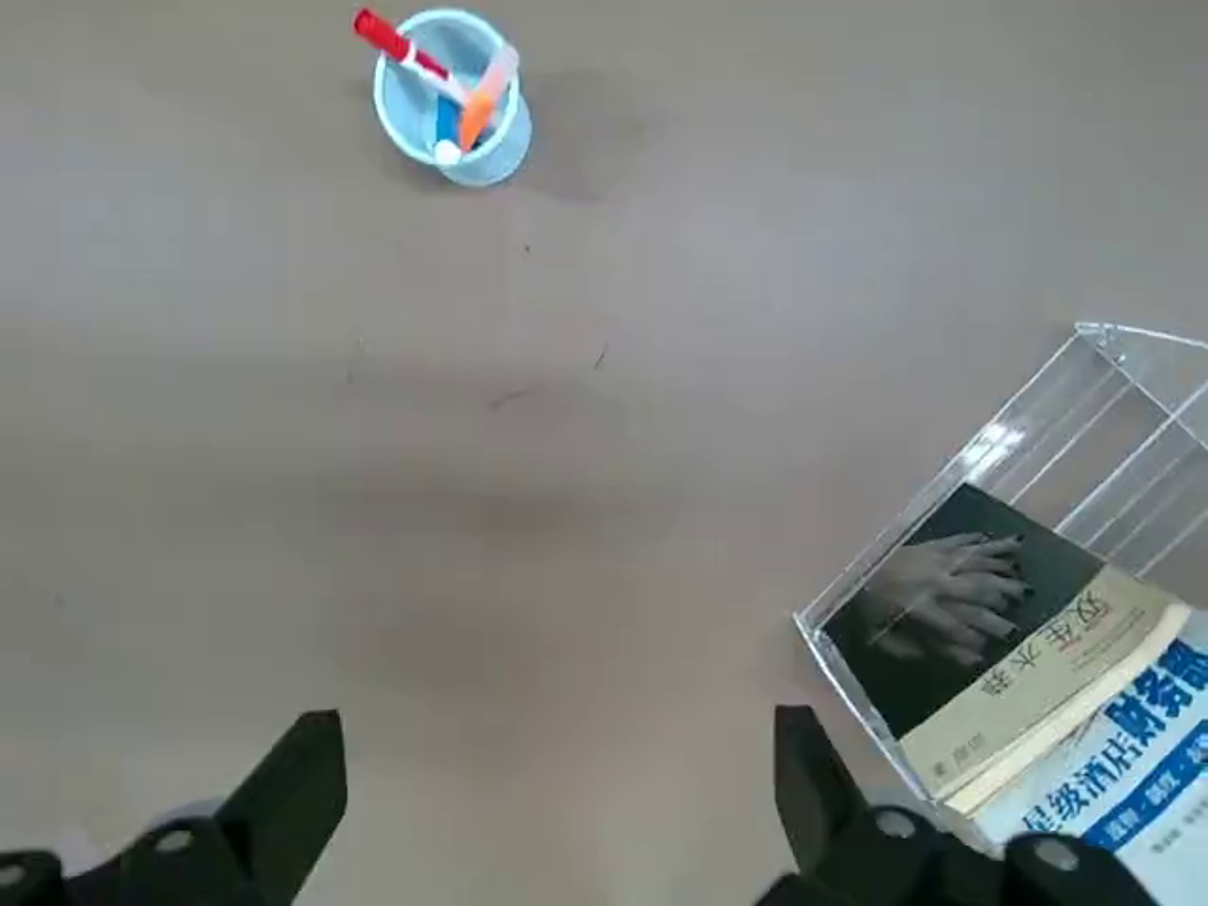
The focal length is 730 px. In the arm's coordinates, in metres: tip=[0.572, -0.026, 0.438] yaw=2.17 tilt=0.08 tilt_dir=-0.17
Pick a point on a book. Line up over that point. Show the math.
Book: pixel (967, 603)
Spot straight below the gripper: (627, 431)
Offset right in the image ≈ 0.229 m
Offset up in the image ≈ -0.104 m
Image right, in the arm's axes = (cos(yaw), sin(yaw)) = (cos(2.17), sin(2.17)) = (-0.564, 0.826)
Image up, in the arm's axes = (-sin(yaw), cos(yaw)) = (-0.826, -0.564)
Move = offset right × image right + offset up × image up = 0.229 × (-0.564, 0.826) + (-0.104) × (-0.826, -0.564) = (-0.043, 0.248) m
New position = tip + move = (0.572, -0.026) + (-0.043, 0.248) = (0.529, 0.222) m
Length of the move = √((-0.043)² + 0.248²) = 0.252 m
Lined up before the move (within 0.02 m)? 0.252 ≥ 0.02, so no
